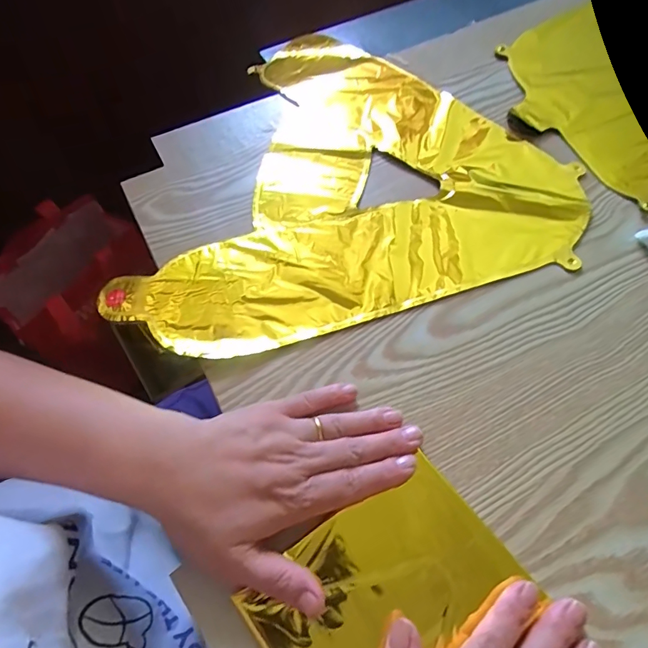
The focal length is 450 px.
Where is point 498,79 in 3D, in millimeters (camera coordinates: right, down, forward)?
(189, -264, 484)

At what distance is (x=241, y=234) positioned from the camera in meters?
0.377

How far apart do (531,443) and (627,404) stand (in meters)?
0.080

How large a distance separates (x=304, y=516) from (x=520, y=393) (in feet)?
0.571

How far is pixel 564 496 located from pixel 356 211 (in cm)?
26.7

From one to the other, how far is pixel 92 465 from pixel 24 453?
4.1 cm

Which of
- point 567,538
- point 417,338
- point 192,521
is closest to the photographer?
point 192,521

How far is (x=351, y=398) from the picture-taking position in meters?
0.305

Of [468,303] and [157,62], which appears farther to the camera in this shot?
[157,62]

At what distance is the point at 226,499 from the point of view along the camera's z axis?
0.811 ft

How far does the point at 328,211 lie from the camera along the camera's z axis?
392mm

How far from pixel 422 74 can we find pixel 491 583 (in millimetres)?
479

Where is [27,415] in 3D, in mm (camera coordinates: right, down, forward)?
(-158, 48, 239)

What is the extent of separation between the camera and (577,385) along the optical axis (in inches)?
12.71

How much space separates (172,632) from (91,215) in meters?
0.770

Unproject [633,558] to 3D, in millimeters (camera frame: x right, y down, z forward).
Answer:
(188, 142, 271)

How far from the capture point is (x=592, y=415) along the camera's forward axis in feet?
1.027

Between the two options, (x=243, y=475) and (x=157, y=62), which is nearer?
(x=243, y=475)

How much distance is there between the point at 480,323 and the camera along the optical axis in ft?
1.135

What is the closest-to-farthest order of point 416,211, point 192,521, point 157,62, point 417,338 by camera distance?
point 192,521 → point 417,338 → point 416,211 → point 157,62

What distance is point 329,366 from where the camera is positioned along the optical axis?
1.076ft

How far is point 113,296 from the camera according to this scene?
0.346 meters
